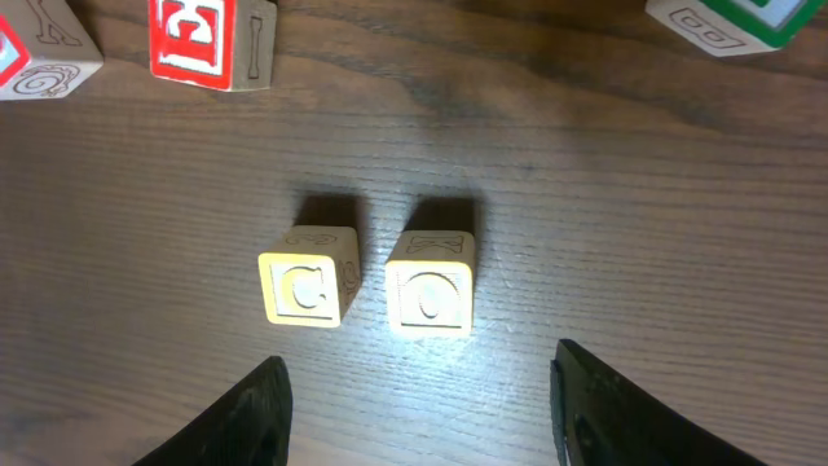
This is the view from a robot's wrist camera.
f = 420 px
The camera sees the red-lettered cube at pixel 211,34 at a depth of 130 millimeters.
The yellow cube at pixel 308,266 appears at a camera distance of 152 millimeters.
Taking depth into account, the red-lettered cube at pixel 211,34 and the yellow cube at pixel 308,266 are 81 millimeters apart.
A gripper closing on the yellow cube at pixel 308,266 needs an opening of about 39 millimeters.
